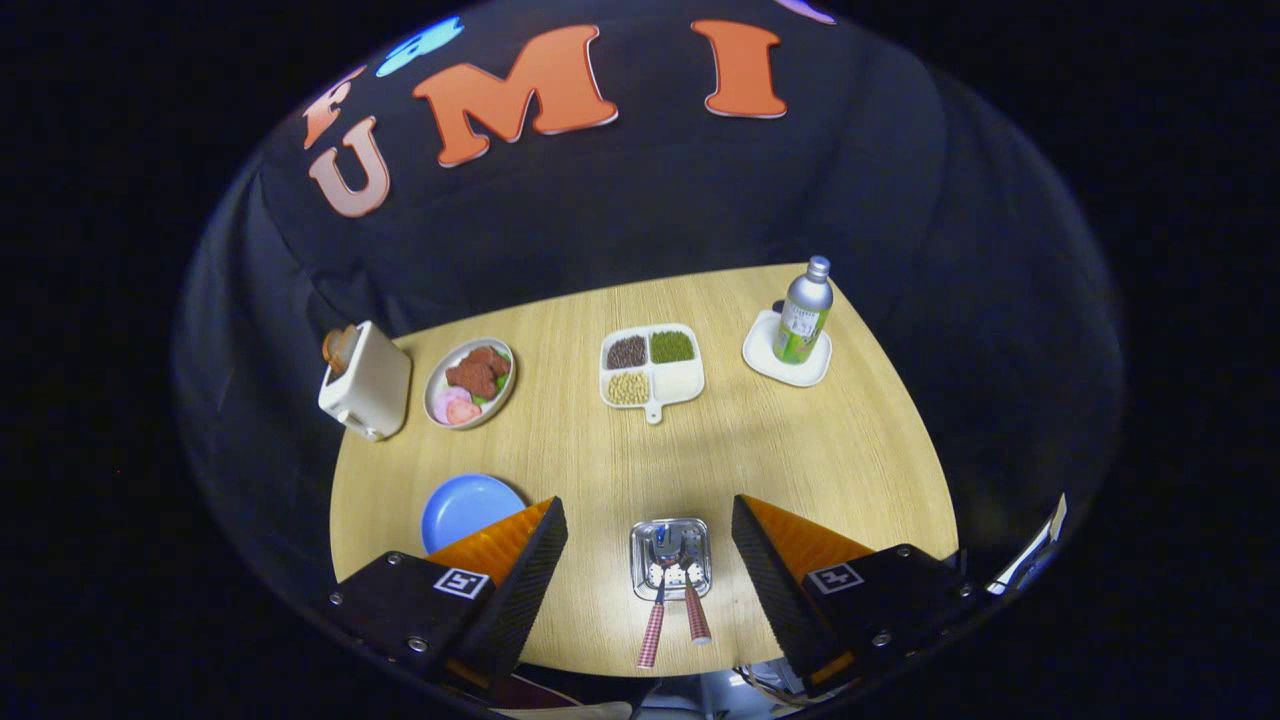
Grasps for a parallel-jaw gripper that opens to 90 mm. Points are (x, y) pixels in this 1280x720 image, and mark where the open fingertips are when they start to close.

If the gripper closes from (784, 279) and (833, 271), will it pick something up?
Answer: Yes

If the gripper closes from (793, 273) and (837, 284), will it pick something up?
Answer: Yes

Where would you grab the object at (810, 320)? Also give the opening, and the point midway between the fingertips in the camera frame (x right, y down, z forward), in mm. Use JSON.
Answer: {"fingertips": [[794, 272], [837, 283]], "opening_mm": 59, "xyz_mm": [214, -139, 361]}

